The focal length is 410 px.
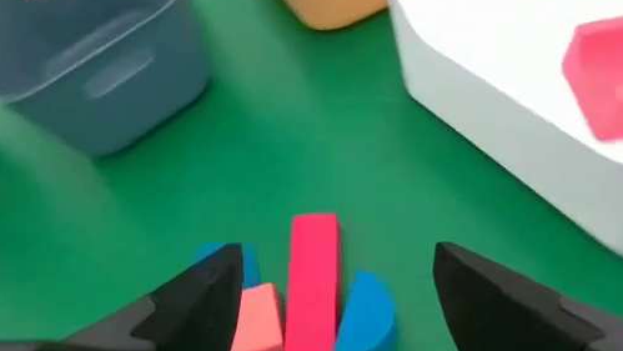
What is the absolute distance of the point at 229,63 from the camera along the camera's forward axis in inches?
13.01

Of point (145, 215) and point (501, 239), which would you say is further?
point (145, 215)

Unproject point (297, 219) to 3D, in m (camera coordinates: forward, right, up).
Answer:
(0.215, -0.008, -0.023)

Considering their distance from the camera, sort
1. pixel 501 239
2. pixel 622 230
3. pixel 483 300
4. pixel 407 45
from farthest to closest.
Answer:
pixel 407 45, pixel 501 239, pixel 622 230, pixel 483 300

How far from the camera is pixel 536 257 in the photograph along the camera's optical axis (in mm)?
192

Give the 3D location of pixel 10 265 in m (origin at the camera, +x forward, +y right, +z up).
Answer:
(0.257, -0.200, -0.060)

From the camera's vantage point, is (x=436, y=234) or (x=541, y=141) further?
(x=436, y=234)

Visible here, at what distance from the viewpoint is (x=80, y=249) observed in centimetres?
25.2

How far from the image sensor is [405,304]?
0.193 meters

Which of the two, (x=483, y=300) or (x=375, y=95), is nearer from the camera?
(x=483, y=300)

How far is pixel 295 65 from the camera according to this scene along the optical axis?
1.019 feet

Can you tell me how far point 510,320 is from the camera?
73 millimetres

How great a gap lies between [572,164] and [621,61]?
0.091m

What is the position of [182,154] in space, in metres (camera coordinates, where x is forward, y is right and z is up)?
(0.282, -0.091, 0.015)

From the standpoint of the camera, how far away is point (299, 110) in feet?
0.926

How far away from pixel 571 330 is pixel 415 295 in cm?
13.8

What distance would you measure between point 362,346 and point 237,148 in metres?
0.162

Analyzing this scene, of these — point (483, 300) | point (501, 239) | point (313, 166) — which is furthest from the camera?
point (313, 166)

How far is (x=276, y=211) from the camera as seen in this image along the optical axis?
0.239 meters

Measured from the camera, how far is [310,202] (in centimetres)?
23.7

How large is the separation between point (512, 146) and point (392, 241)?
7.6 cm

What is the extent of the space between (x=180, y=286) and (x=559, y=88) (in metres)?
0.250

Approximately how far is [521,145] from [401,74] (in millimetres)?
108
